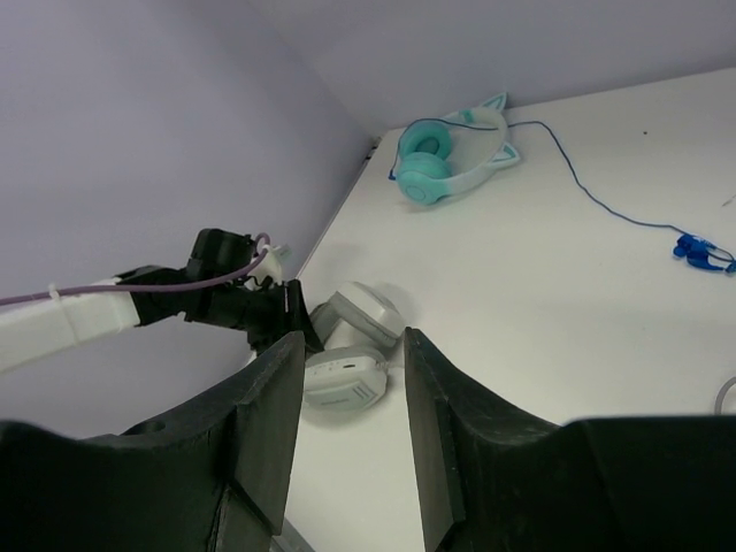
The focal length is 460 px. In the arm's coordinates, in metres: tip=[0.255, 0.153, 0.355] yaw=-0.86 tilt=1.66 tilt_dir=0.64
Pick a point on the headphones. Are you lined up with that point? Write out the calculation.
Headphones: at (346, 378)
Where the gripper would land if lowered vertically: below the image
Error right in the image ≈ -0.229 m
Error up in the image ≈ 0.218 m
Image right, in the arm's axes = (cos(yaw), sin(yaw)) = (cos(-0.86), sin(-0.86)) = (0.652, -0.758)
Image up, in the arm's axes = (-sin(yaw), cos(yaw)) = (0.758, 0.652)
Move = error right × image right + error up × image up = -0.229 × (0.652, -0.758) + 0.218 × (0.758, 0.652) = (0.016, 0.316) m
Target = tip + move = (0.255, 0.153) + (0.016, 0.316) = (0.271, 0.469) m
Length of the move = √(0.016² + 0.316²) = 0.316 m
Lined up (within 0.02 m)? 0.316 ≥ 0.02, so no
